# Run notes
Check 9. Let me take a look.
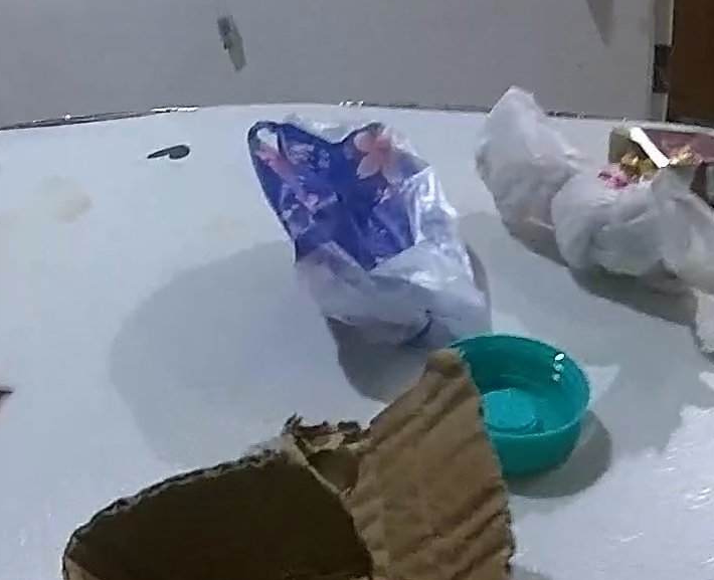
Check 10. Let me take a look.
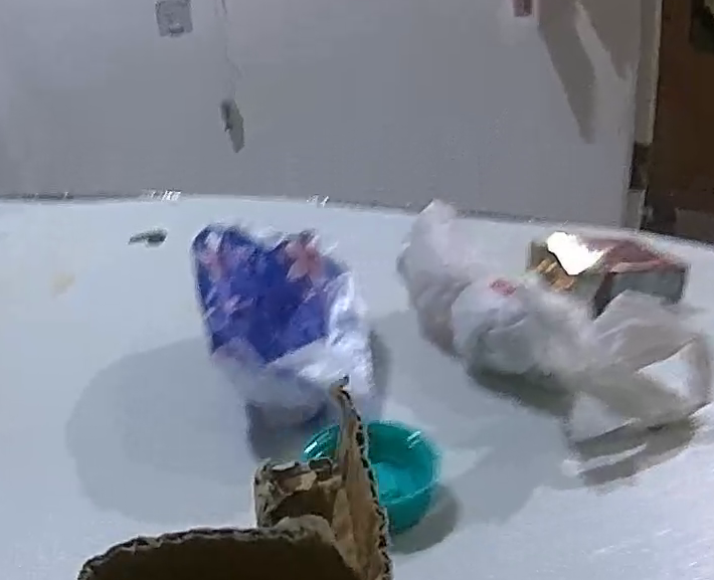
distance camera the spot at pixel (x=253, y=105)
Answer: 1127 mm
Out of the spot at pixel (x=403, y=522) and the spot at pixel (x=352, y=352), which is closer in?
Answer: the spot at pixel (x=403, y=522)
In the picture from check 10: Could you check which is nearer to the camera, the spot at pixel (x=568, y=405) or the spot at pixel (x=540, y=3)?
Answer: the spot at pixel (x=568, y=405)
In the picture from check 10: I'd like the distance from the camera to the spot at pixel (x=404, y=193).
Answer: 1136 mm
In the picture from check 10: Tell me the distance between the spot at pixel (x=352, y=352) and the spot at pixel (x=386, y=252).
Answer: 179 mm
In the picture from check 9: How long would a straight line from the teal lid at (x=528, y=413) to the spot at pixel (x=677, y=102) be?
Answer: 3147 mm
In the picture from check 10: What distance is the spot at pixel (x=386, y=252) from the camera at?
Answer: 503 mm
